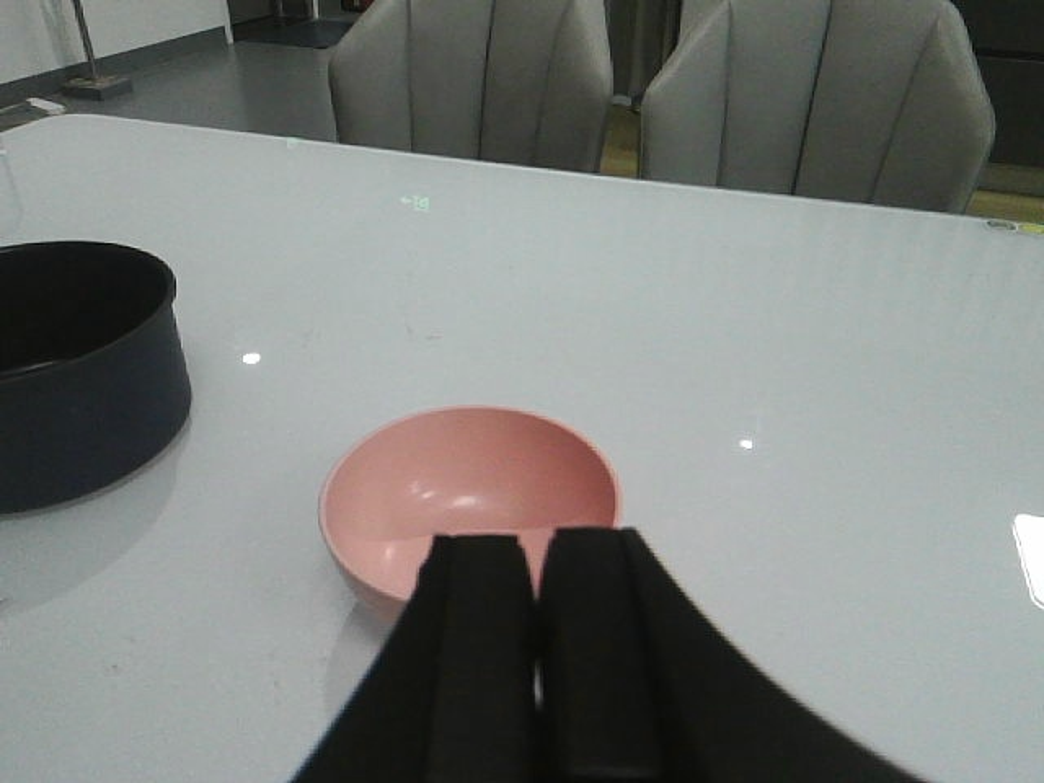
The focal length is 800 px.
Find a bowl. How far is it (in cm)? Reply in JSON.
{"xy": [473, 468], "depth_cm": 41.0}
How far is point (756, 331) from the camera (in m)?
0.598
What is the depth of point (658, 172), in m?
1.190
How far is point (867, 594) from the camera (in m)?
0.387
